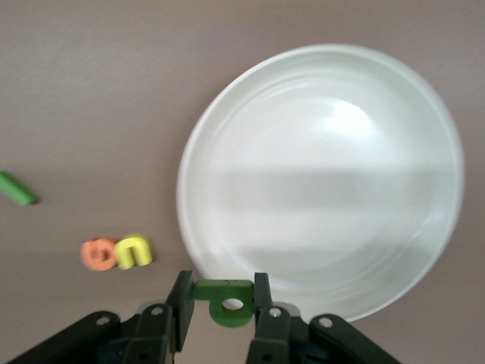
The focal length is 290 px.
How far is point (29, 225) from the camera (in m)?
0.223
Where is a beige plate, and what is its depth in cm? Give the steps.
Position in the image: (318, 182)
Endpoints: (195, 125), (452, 231)
Apparent size = sqrt((452 - 195)^2 + (231 - 125)^2) = 278 px
Physical size ≈ 20.2 cm
Distance from the camera = focal length * physical size / apparent size = 290 * 20.2 / 278 = 21.1 cm
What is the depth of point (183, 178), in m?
0.194
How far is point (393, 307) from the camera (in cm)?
25.0
